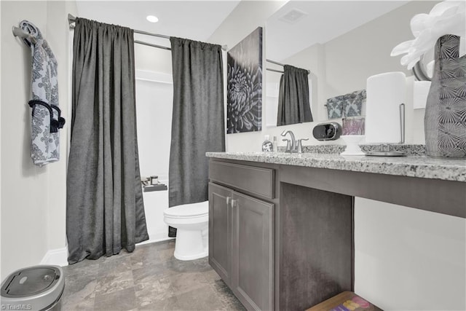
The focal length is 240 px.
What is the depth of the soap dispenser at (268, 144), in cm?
200.6
